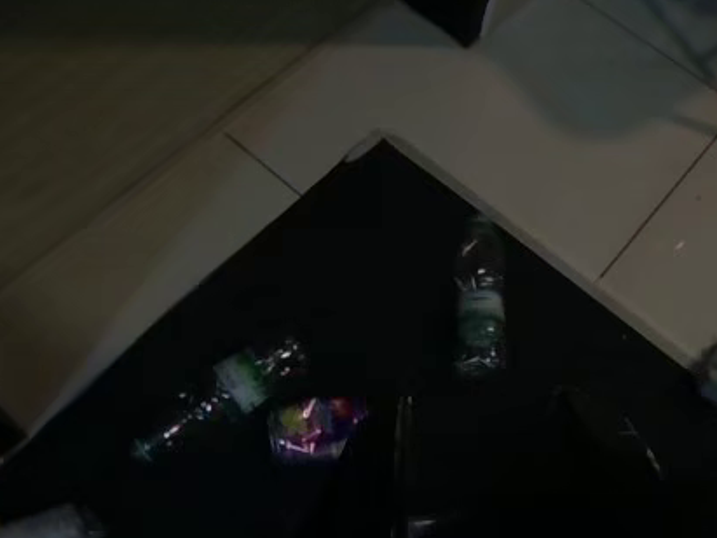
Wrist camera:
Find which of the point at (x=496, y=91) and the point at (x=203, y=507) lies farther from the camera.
point at (x=496, y=91)
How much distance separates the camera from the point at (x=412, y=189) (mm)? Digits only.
917
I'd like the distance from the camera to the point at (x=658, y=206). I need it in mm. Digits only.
919
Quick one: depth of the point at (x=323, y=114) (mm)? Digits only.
972
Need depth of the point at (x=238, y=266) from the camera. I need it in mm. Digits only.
861
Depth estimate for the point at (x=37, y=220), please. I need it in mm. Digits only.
895
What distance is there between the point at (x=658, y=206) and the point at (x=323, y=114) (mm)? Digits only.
461
